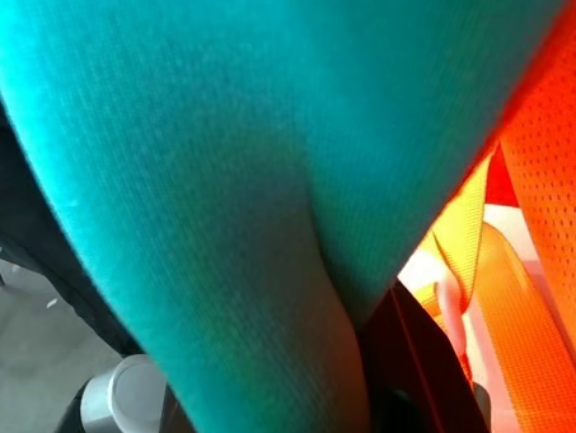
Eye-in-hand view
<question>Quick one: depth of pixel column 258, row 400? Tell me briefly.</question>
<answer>Roughly 5.5 centimeters from the viewpoint.</answer>
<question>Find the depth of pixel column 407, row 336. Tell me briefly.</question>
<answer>6.7 centimeters, roughly.</answer>
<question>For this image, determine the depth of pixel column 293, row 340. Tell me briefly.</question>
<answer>That's 5.4 centimeters.</answer>
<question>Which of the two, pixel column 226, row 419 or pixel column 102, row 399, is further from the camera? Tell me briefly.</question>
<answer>Pixel column 102, row 399 is more distant.</answer>
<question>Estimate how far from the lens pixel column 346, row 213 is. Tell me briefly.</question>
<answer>5.8 centimeters from the camera.</answer>
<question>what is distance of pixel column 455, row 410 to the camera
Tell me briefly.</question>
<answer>Roughly 6.4 centimeters.</answer>
